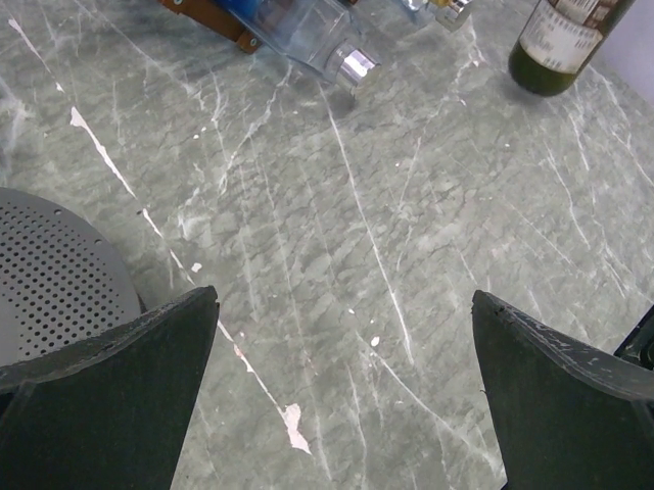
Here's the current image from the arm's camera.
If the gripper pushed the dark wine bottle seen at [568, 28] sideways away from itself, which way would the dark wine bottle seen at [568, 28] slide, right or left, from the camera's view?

right

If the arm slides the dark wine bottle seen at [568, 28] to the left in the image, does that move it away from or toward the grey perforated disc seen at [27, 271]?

toward

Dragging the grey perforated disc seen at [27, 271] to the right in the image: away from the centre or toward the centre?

toward the centre

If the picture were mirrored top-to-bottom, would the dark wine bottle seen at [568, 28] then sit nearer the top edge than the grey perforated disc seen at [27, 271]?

no

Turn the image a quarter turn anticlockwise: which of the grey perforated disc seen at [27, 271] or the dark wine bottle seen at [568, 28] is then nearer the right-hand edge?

the grey perforated disc

